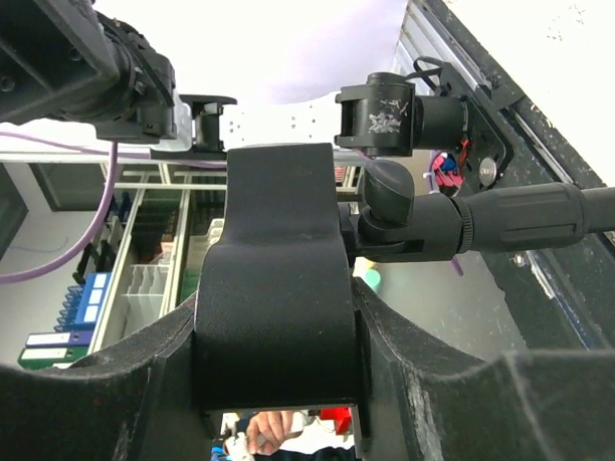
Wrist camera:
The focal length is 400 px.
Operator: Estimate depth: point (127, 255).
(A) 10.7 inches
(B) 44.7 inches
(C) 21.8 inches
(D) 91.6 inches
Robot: (D) 91.6 inches
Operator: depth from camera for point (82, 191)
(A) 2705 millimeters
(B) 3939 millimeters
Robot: (A) 2705 millimeters
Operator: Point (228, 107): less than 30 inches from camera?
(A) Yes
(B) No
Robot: (A) Yes
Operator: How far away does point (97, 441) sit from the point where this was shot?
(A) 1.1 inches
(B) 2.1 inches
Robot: (B) 2.1 inches
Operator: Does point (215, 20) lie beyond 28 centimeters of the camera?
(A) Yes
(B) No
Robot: (A) Yes
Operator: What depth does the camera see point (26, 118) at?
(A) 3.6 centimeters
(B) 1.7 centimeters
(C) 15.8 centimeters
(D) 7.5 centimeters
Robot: (C) 15.8 centimeters
